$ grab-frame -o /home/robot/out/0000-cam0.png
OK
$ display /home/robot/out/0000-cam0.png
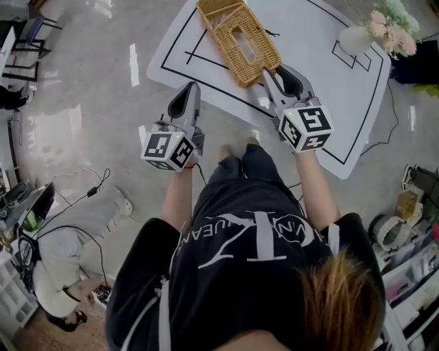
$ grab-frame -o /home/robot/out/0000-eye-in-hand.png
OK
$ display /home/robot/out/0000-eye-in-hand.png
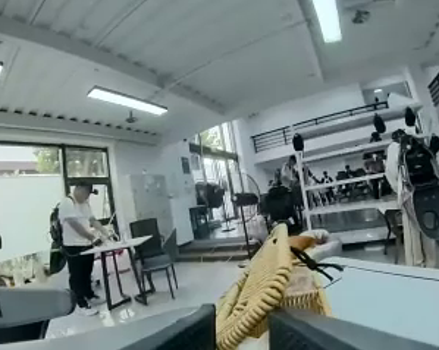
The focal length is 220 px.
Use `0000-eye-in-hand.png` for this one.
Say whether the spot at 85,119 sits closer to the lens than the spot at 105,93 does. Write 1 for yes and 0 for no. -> 0
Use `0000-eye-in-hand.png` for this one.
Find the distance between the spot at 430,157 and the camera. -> 146 centimetres
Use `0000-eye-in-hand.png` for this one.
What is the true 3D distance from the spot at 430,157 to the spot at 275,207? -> 247 centimetres
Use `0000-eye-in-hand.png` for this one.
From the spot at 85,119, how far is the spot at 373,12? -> 468 centimetres
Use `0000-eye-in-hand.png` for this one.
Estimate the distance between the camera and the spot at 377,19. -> 210 centimetres
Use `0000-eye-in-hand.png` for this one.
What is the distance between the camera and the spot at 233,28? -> 233 centimetres
